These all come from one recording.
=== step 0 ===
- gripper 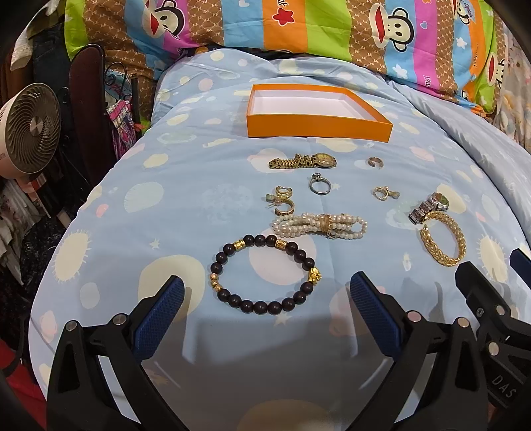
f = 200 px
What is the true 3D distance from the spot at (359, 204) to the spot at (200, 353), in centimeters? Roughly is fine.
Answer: approx. 17 centimetres
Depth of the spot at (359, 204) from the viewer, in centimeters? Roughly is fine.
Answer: approx. 17 centimetres
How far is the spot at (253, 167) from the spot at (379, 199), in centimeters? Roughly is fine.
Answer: approx. 13 centimetres
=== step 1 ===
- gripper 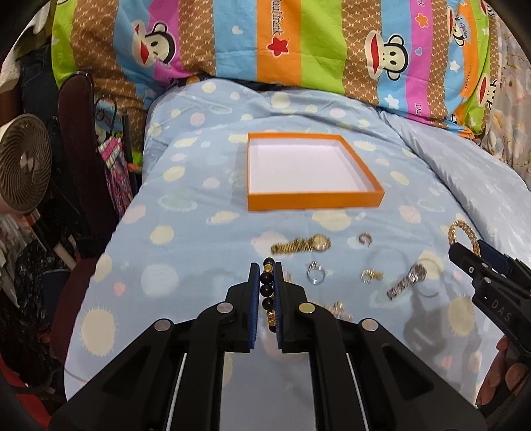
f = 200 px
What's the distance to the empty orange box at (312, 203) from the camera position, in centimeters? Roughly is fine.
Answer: approx. 27 centimetres
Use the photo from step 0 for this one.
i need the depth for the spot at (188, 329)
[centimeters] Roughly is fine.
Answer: approx. 10 centimetres
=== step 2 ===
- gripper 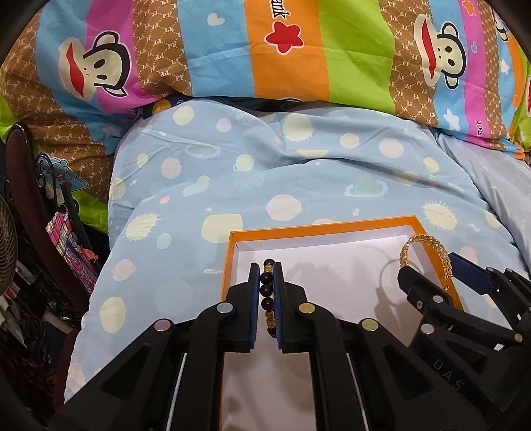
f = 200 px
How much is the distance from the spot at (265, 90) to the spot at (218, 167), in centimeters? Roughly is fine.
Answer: approx. 17 centimetres
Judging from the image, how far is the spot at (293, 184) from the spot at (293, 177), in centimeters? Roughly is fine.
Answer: approx. 1 centimetre
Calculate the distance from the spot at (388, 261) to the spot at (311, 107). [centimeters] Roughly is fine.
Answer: approx. 31 centimetres
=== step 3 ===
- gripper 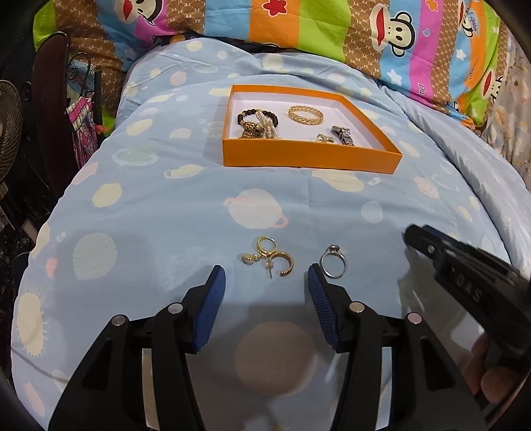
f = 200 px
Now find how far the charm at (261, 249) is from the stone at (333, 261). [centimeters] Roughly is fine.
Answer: approx. 5 centimetres
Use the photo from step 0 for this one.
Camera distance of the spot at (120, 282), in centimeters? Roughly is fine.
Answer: approx. 12 centimetres
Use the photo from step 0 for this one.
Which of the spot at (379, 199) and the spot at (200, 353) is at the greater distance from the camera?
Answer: the spot at (379, 199)
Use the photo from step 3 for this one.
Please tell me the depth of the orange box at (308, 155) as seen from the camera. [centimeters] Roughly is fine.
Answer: approx. 19 centimetres
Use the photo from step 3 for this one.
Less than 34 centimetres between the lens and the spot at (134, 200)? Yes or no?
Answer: yes
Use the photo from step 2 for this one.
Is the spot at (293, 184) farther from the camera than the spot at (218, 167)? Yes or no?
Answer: no
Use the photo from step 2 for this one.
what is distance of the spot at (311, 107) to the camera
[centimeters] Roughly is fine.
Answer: approx. 35 centimetres
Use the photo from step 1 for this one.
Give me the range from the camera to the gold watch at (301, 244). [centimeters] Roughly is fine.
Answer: approx. 24 centimetres
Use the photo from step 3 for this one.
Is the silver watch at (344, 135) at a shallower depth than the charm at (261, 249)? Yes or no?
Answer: no
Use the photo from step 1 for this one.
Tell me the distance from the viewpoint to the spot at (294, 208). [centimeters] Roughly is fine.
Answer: approx. 28 centimetres
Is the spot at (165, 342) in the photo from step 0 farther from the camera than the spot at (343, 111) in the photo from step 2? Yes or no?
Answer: no
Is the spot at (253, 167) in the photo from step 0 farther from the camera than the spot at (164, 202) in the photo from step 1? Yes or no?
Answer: no
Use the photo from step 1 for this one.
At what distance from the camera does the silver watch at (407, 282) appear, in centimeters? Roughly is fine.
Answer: approx. 19 centimetres
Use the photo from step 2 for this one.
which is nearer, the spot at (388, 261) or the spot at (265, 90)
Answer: the spot at (388, 261)
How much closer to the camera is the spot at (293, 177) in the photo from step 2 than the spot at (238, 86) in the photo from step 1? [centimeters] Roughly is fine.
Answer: 27 centimetres
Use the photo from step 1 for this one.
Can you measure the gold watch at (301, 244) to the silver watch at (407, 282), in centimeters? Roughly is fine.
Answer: approx. 14 centimetres
